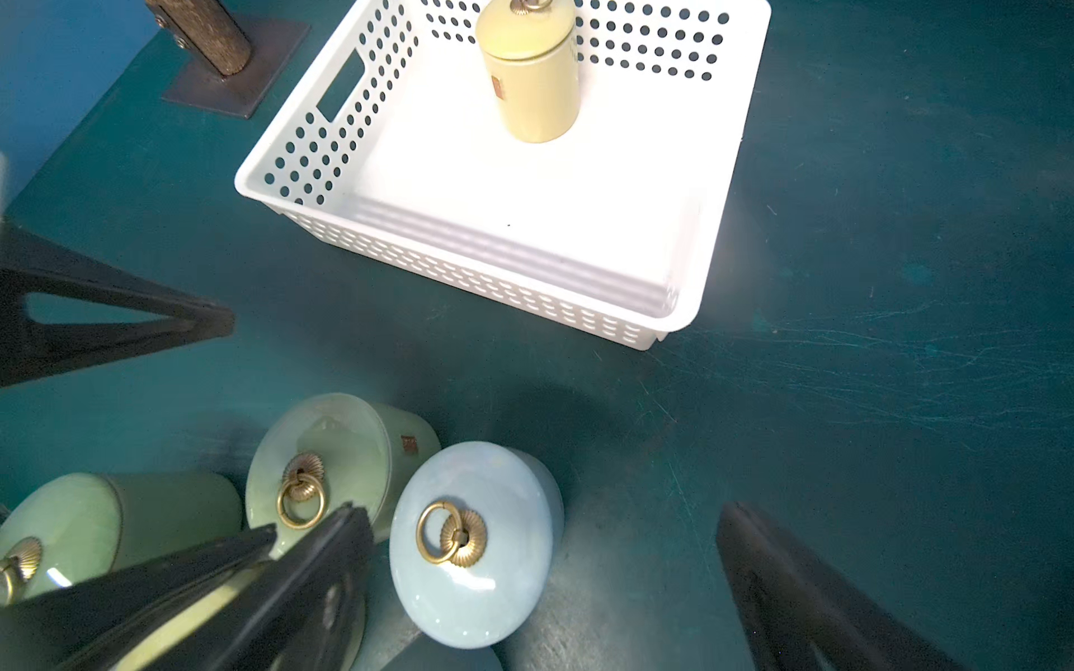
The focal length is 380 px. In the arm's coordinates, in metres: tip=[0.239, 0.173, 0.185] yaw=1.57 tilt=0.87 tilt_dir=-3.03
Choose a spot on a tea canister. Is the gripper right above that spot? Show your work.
Tea canister: pixel (523, 29)
Going straight down, the gripper lands at: (571, 510)
Error right in the image ≈ -0.022 m
Error up in the image ≈ 0.313 m
Image right, in the arm's axes = (cos(yaw), sin(yaw)) = (cos(1.57), sin(1.57)) = (0.001, 1.000)
Image up, in the arm's axes = (-sin(yaw), cos(yaw)) = (-1.000, 0.001)
Move = error right × image right + error up × image up = -0.022 × (0.001, 1.000) + 0.313 × (-1.000, 0.001) = (-0.313, -0.022) m
New position = tip + move = (0.239, 0.173) + (-0.313, -0.022) = (-0.074, 0.151) m
Distance to move = √((-0.313)² + (-0.022)²) = 0.314 m
Lined up (within 0.02 m)? 0.314 ≥ 0.02, so no
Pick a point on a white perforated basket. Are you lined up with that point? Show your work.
White perforated basket: pixel (572, 227)
Going straight down, the gripper lands at: (571, 510)
Error right in the image ≈ 0.008 m
Error up in the image ≈ 0.211 m
Image right, in the arm's axes = (cos(yaw), sin(yaw)) = (cos(1.57), sin(1.57)) = (0.001, 1.000)
Image up, in the arm's axes = (-sin(yaw), cos(yaw)) = (-1.000, 0.001)
Move = error right × image right + error up × image up = 0.008 × (0.001, 1.000) + 0.211 × (-1.000, 0.001) = (-0.211, 0.008) m
New position = tip + move = (0.239, 0.173) + (-0.211, 0.008) = (0.028, 0.181) m
Distance to move = √((-0.211)² + 0.008²) = 0.211 m
Lined up (within 0.02 m)? 0.211 ≥ 0.02, so no
